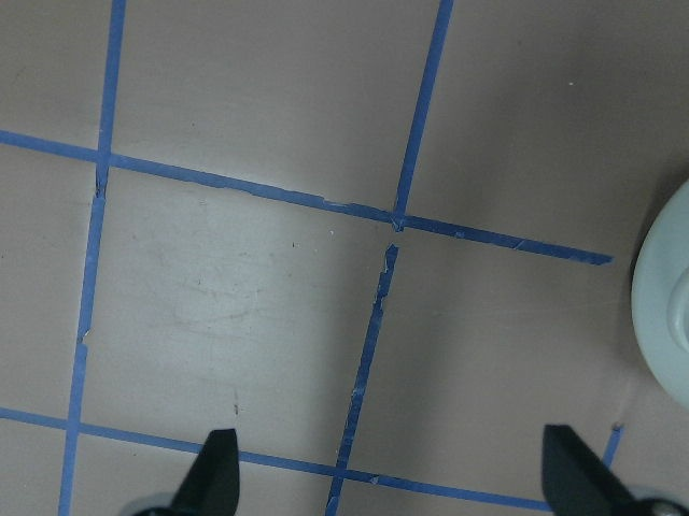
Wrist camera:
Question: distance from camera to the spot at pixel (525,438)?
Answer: The depth is 44.9 cm.

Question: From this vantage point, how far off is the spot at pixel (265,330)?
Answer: Depth: 42.3 cm.

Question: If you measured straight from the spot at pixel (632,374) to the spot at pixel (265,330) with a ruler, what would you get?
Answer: Around 32.3 cm.

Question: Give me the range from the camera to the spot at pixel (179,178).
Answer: The spot at pixel (179,178) sits about 39.5 cm away.

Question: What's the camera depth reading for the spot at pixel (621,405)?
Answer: Maybe 44.4 cm.

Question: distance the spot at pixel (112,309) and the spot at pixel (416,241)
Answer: Close to 25.9 cm.

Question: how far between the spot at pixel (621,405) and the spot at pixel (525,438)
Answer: The distance is about 8.9 cm.

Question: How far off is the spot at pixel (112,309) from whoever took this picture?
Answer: 41.6 cm or so.

